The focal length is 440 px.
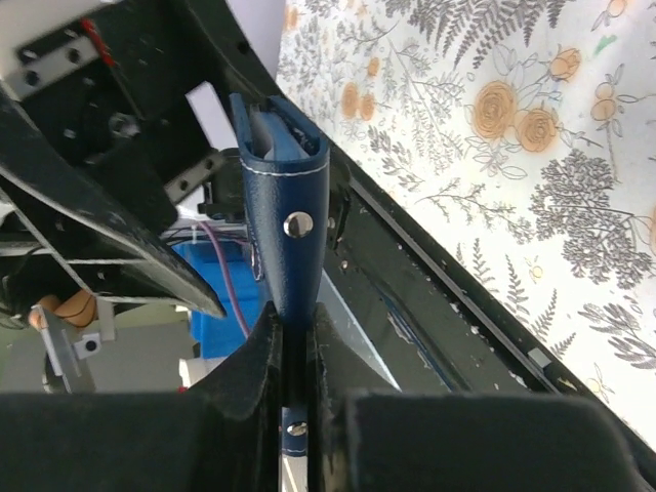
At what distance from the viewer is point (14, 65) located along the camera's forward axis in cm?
17.0

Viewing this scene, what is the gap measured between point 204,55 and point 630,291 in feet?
0.82

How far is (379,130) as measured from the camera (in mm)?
454

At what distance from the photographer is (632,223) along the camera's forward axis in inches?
9.49

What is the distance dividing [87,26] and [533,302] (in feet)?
0.97

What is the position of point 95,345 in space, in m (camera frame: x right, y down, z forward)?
(-0.486, 0.209, 0.891)

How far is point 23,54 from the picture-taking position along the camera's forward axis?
0.17 meters

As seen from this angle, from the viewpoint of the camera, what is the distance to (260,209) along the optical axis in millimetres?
105

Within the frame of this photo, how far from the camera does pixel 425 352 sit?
1.320 feet

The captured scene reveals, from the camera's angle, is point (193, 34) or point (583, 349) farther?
point (583, 349)

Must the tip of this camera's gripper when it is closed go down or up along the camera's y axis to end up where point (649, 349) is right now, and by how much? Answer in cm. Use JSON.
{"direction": "down", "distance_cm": 3.3}

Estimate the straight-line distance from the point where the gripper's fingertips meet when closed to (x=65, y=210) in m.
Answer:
0.09

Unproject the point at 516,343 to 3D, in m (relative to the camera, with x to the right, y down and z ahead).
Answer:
(0.132, 0.069, 0.320)

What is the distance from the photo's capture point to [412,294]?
41.9 centimetres

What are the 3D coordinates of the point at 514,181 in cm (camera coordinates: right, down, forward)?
(12.5, -4.3, 30.8)

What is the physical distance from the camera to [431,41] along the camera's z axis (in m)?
0.38

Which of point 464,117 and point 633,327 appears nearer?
point 633,327

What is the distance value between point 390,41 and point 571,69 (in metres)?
0.20

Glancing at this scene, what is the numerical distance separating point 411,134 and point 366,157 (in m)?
0.08

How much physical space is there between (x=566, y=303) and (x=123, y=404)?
11.65 inches

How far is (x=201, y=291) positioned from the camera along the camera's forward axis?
0.16 metres

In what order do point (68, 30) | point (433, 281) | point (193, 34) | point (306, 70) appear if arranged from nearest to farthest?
1. point (68, 30)
2. point (193, 34)
3. point (433, 281)
4. point (306, 70)

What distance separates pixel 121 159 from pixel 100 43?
50 mm

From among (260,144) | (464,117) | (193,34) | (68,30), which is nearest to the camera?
(260,144)

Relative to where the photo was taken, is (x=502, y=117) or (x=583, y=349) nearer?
(x=583, y=349)

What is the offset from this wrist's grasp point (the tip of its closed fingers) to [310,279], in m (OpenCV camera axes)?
(0.006, -0.012, -0.036)

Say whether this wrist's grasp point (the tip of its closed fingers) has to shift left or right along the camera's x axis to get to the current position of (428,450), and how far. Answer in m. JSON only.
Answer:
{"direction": "right", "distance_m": 0.017}
